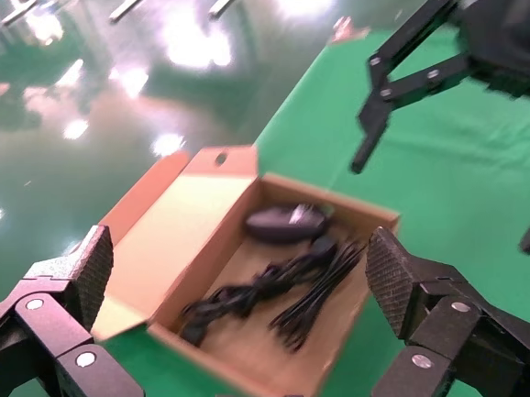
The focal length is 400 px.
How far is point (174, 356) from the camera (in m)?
0.453
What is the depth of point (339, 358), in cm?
40.5
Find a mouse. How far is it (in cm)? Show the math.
Position in the image: (283, 223)
Edge pixels: (245, 227), (328, 221)
Apparent size = sqrt((328 - 245)^2 + (227 - 221)^2) = 83 px
True size: about 10.4 cm
Depth = focal length * true size / apparent size = 400 * 10.4 / 83 = 50.1 cm
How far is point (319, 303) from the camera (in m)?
0.440
